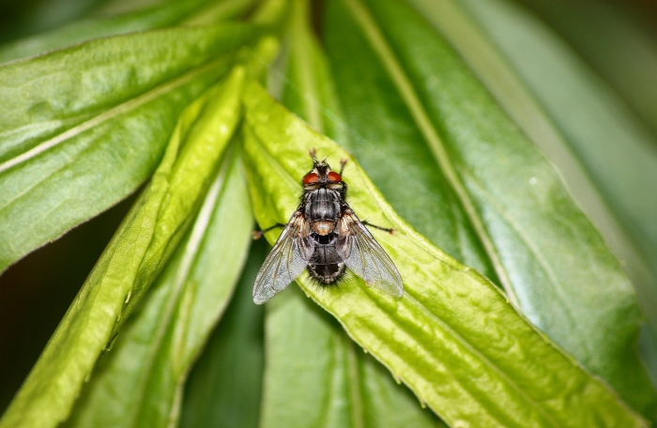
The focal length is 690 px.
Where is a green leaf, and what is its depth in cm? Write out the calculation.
Location: (432, 309)
Edges: (243, 129), (643, 424)
Apparent span = sqrt((643 - 243)**2 + (424 - 129)**2) = 497 px
Real span ~ 3.6 cm
Distance = focal length * real span / apparent span = 690 * 3.6 / 497 = 5.0 cm
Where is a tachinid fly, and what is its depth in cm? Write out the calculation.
Location: (325, 242)
Edges: (255, 236), (390, 231)
Apparent span = sqrt((390 - 255)**2 + (236 - 231)**2) = 135 px
Real span ~ 1.2 cm
Distance = focal length * real span / apparent span = 690 * 1.2 / 135 = 6.1 cm
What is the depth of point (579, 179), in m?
0.066
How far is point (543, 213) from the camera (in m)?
0.058
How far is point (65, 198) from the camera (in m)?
0.052
